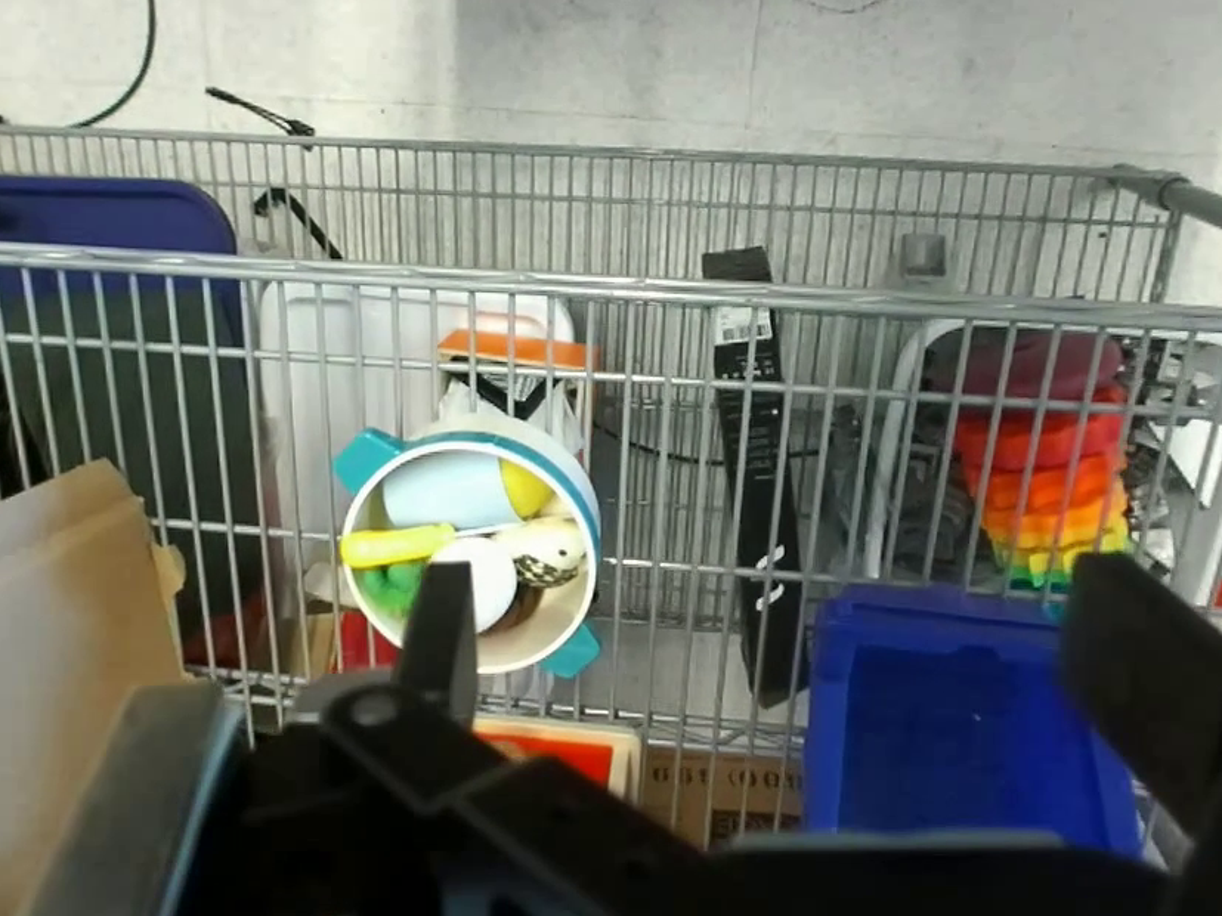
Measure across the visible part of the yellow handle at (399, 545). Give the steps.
Real size ≈ 5.3 cm
Edge pixels: (339, 551), (449, 541)
Apparent size = √((449 − 339)² + (551 − 541)²) = 110 px
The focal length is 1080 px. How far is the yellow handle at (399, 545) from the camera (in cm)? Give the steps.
Depth = focal length × real size / apparent size = 1080 × 5.3 / 110 = 52.0 cm
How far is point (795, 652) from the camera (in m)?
1.017
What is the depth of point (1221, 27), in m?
1.060
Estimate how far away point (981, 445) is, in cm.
93.5
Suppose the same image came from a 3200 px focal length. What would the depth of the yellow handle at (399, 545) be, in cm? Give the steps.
Depth = focal length × real size / apparent size = 3200 × 5.3 / 110 = 154.2 cm
